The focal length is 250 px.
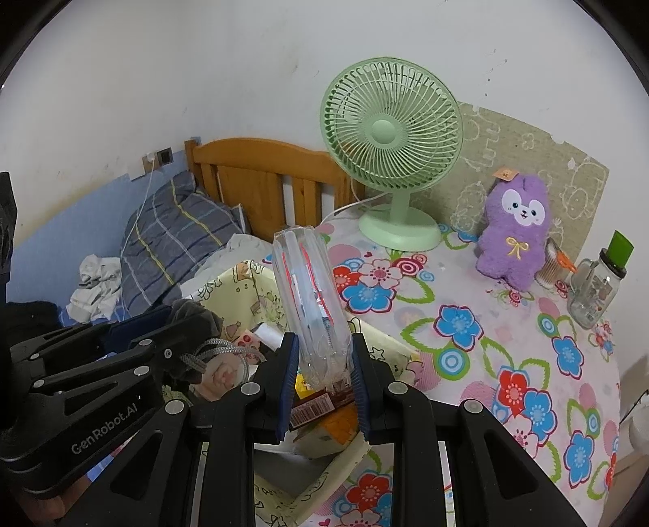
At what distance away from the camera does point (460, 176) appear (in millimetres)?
442

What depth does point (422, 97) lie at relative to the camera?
0.781 feet

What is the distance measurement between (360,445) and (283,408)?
0.08 m

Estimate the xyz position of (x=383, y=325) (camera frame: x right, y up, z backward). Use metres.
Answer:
(0.077, -0.061, -0.307)

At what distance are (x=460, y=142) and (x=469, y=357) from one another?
0.932ft

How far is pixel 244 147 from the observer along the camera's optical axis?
766mm

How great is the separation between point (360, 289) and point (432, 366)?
152mm

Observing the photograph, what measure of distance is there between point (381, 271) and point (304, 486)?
31.7cm

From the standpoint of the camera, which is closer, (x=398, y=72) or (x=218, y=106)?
(x=398, y=72)

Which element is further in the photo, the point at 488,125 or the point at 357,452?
the point at 488,125

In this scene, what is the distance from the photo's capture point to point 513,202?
0.33 meters

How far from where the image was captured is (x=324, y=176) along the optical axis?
2.074 ft

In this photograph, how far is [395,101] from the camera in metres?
0.26

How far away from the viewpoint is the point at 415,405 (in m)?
0.07

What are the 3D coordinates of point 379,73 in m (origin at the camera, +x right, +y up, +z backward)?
(0.077, 0.274, -0.244)

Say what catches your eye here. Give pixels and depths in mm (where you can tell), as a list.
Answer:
- flowered counter [507, 324]: 294 mm
- glass jar [596, 283]
- purple plush toy [515, 231]: 323 mm
- green fan [390, 150]: 302 mm

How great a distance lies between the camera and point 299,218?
0.79 m

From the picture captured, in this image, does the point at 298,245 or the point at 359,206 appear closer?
the point at 298,245
